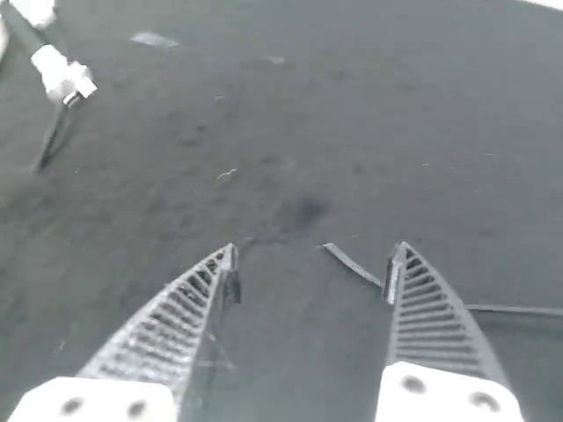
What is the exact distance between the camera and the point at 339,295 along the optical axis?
0.207 meters

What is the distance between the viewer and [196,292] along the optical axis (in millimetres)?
106

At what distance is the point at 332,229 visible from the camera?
0.226 metres

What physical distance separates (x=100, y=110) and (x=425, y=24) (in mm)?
257

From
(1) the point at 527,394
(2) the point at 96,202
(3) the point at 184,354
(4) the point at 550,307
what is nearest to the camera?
(3) the point at 184,354

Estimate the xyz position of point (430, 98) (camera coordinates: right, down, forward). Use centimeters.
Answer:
(10.8, -7.5, 28.0)

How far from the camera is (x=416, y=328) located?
0.098m

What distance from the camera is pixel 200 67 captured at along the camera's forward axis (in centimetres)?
29.3

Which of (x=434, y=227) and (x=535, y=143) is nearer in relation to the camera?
(x=434, y=227)

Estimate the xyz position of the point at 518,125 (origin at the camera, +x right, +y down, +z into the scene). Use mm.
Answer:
(162, -54, 268)

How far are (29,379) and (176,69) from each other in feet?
0.697

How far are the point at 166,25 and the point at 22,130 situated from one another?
0.134 meters

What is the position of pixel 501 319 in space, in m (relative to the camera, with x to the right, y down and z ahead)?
(0.114, 0.057, 0.202)

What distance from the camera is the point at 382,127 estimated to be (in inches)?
10.47

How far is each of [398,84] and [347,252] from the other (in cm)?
14.0

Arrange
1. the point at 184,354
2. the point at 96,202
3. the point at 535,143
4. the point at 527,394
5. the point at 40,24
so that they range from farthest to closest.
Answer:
the point at 40,24, the point at 535,143, the point at 96,202, the point at 527,394, the point at 184,354

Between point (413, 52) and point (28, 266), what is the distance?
29.4cm

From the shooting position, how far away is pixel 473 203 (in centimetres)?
23.7

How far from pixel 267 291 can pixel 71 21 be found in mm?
270

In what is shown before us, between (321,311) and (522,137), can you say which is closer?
(321,311)

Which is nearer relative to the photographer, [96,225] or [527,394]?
[527,394]

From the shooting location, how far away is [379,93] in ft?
0.927

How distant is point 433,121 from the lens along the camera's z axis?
26.9 cm
